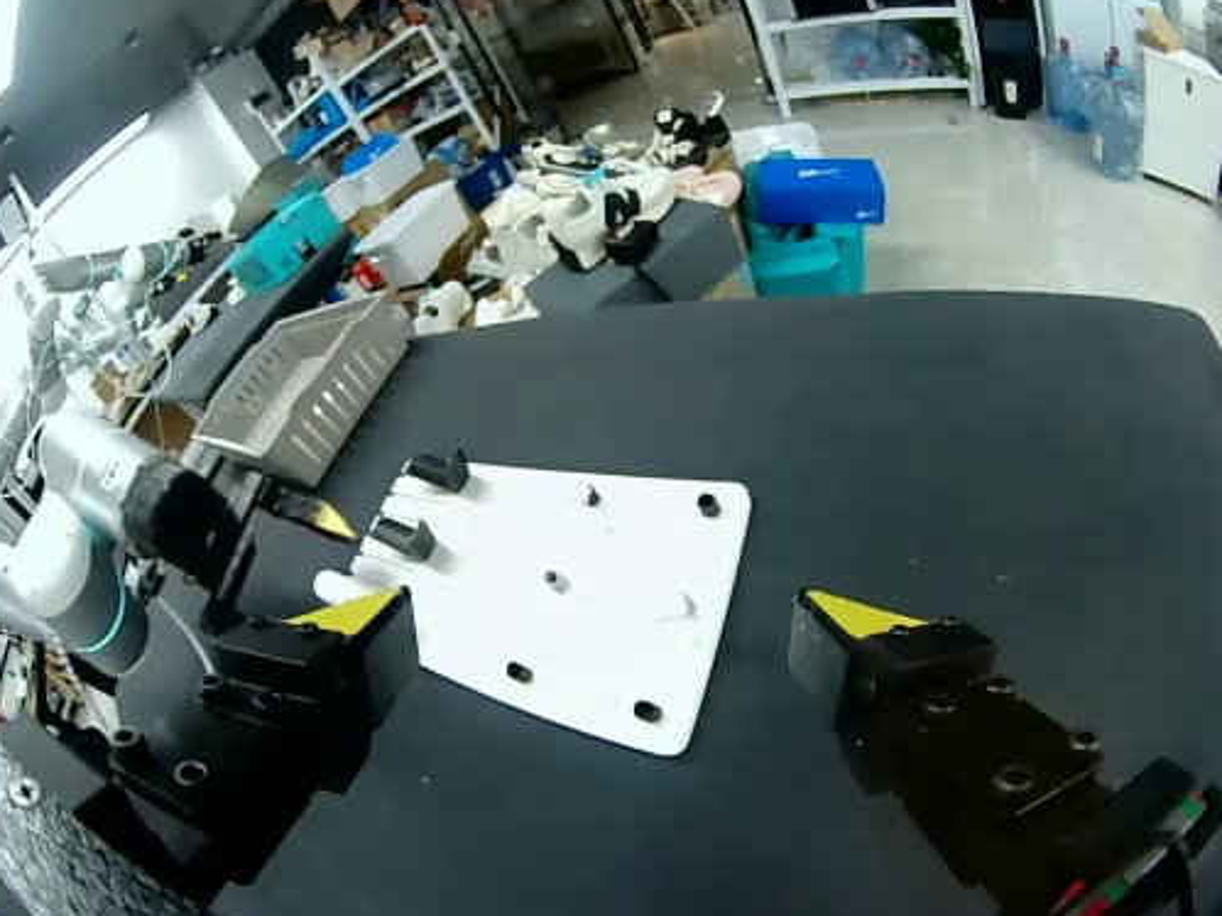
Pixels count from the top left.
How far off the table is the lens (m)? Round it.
approximately 0.26 m
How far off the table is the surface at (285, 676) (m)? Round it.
approximately 0.22 m
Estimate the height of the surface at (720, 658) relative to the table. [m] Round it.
approximately 0.00 m
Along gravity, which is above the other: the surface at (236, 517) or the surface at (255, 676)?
the surface at (255, 676)
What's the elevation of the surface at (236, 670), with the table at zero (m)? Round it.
approximately 0.22 m
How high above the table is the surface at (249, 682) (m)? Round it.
approximately 0.22 m
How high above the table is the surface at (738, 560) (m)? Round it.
approximately 0.00 m
